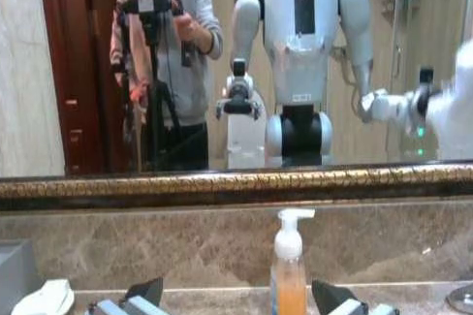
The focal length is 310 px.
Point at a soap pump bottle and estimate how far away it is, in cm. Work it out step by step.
Pixel: (292, 268)
Edge pixels: (272, 264), (304, 267)
Size in pixels = √((304 - 272)² + (267 - 264)²) = 32 px
Actual size ≈ 4.1 cm
Distance from the camera = focal length · actual size / size in pixels = 310 · 4.1 / 32 = 39.7 cm
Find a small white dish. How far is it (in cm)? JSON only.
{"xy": [44, 303], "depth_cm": 45.2}
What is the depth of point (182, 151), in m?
1.30
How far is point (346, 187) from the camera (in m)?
0.46
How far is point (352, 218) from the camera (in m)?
0.47
